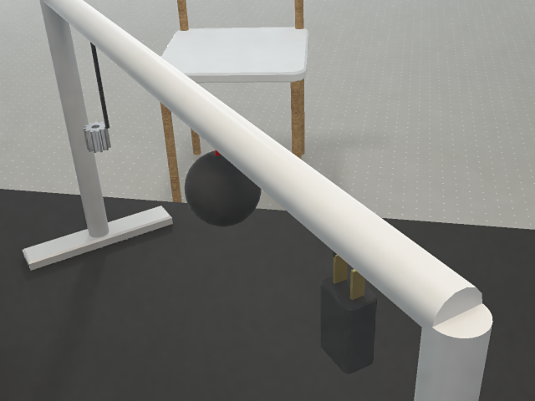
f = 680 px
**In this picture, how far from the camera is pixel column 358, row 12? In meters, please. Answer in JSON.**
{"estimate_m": 3.906}

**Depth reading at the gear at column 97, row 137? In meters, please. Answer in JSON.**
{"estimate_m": 0.565}

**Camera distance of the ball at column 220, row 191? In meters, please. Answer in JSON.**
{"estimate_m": 0.357}

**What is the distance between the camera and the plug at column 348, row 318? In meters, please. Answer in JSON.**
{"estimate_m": 0.281}

